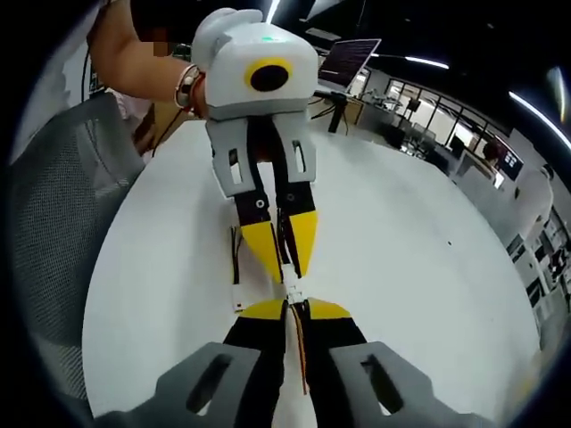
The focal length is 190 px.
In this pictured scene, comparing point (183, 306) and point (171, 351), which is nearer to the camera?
point (171, 351)

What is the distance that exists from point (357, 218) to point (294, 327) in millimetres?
192

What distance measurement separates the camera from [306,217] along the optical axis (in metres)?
0.133

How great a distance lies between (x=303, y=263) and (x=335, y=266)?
0.284ft

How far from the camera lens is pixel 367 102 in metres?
3.738

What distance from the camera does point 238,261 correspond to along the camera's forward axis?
185 mm

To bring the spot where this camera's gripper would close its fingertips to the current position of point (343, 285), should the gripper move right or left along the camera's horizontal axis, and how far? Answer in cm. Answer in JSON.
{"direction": "right", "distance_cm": 4.5}

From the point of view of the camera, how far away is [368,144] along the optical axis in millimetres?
646

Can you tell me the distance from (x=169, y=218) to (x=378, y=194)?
372 millimetres

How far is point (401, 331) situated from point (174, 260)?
10.22 inches

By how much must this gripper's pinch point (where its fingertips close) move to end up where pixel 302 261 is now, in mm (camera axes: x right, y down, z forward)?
(-3, -22, 8)

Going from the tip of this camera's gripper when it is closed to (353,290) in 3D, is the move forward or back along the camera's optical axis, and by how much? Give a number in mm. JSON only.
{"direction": "forward", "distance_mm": 61}

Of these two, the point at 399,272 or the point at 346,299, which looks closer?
the point at 346,299

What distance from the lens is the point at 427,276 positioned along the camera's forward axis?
221mm

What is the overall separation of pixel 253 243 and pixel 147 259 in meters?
0.136

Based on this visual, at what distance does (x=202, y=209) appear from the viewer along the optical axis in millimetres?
226

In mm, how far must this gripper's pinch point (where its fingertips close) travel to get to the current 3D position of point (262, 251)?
44

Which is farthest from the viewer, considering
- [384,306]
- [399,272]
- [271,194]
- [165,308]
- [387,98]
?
[387,98]

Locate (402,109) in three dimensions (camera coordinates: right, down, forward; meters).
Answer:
(2.973, -2.883, 3.809)

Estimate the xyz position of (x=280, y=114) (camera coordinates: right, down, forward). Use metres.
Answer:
(-0.009, -0.080, 0.132)

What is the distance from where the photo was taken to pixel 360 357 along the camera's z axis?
4.9 cm

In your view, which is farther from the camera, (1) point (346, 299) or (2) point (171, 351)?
(1) point (346, 299)

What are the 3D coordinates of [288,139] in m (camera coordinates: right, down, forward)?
(-0.003, -0.059, 0.135)

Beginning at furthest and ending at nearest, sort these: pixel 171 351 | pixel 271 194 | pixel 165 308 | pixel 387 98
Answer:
pixel 387 98
pixel 271 194
pixel 165 308
pixel 171 351

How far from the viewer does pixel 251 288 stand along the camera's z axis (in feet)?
0.550

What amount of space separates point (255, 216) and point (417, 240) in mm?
297

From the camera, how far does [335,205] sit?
29.4 cm
